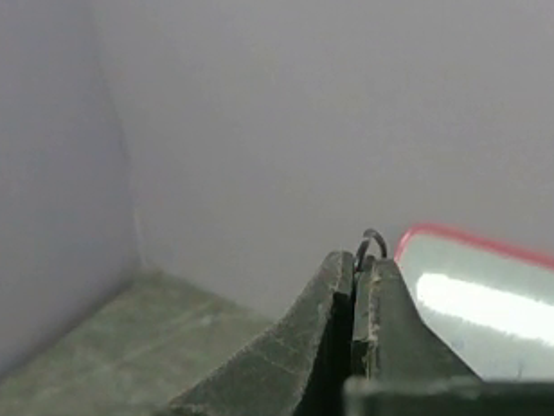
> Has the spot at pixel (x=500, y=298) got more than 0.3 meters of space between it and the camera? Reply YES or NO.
YES
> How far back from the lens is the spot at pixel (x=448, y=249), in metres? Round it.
0.76
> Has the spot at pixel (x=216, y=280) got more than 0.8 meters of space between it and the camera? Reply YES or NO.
YES
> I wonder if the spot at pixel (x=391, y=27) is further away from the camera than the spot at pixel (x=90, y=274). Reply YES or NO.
NO
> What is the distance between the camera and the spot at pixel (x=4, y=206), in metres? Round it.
0.93
